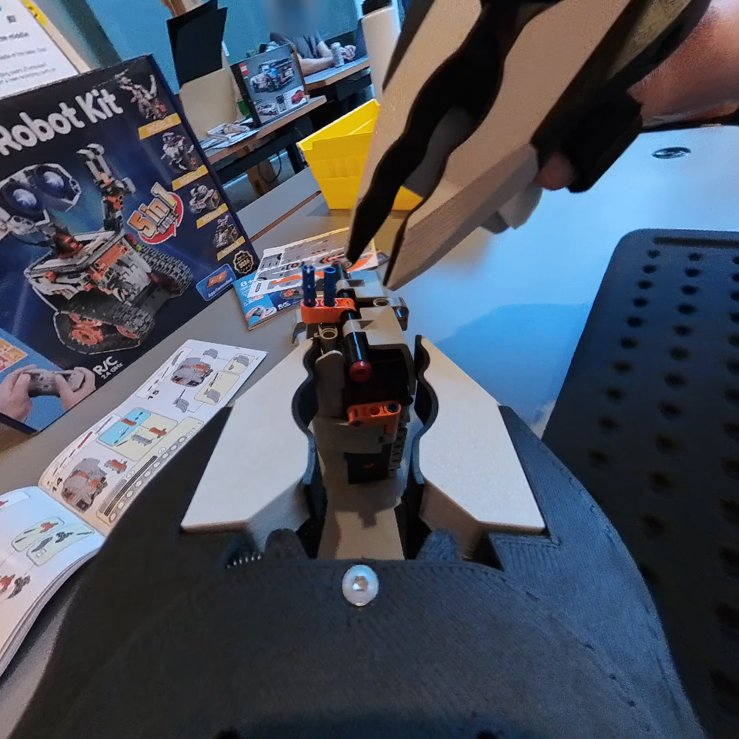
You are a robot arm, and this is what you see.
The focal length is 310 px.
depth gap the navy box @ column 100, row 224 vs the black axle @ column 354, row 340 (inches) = 7
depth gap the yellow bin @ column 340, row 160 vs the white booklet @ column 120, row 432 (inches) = 7
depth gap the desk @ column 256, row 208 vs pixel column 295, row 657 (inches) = 24
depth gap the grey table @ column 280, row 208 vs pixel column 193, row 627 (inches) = 22
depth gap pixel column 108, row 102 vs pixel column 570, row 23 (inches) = 7
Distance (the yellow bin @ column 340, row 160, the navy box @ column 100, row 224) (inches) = 12
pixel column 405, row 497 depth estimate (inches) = 7
